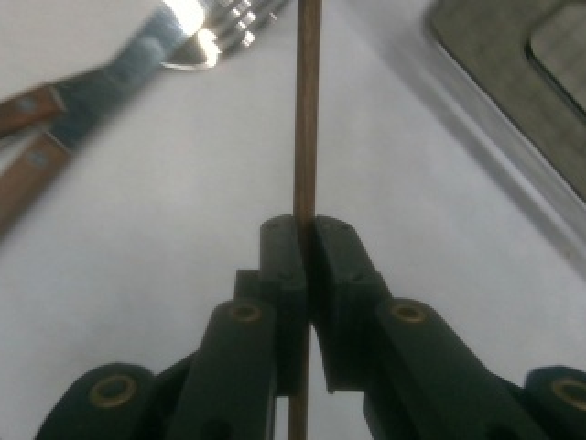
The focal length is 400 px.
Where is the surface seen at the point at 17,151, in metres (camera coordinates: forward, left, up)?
(0.150, 0.109, 0.027)

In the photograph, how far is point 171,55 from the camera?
0.16 metres

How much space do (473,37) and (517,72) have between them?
21mm

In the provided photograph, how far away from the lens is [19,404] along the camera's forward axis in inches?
5.83

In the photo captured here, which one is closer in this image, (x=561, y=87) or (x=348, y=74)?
(x=561, y=87)

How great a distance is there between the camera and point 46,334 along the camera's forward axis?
5.92 inches

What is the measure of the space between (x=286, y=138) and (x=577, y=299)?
145 mm

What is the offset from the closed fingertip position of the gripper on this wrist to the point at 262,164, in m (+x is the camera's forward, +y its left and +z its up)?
(0.052, 0.015, 0.030)

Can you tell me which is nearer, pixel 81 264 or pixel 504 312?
pixel 81 264

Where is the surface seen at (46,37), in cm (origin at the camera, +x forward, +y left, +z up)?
(15.5, 10.0, 7.4)

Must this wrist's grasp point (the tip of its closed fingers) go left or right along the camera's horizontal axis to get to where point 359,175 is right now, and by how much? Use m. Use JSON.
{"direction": "right", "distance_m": 0.026}

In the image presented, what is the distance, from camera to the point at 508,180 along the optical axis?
0.18m

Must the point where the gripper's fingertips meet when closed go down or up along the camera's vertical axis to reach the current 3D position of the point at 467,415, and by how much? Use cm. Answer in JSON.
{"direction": "down", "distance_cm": 1.6}

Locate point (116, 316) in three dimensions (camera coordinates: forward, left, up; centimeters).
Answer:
(15.5, 7.1, -3.8)

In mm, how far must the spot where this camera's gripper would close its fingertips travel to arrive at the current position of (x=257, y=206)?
55

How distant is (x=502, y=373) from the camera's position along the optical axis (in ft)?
0.57

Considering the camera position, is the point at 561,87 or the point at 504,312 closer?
the point at 561,87

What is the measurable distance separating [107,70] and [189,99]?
0.03m

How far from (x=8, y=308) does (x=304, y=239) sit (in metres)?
0.13

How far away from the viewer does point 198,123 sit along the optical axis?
162 millimetres

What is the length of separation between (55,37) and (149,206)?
0.258 ft

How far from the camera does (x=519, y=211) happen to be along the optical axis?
0.18 m

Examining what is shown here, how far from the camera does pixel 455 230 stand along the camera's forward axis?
17.4 cm

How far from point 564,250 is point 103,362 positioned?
0.20 m

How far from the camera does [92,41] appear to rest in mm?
157
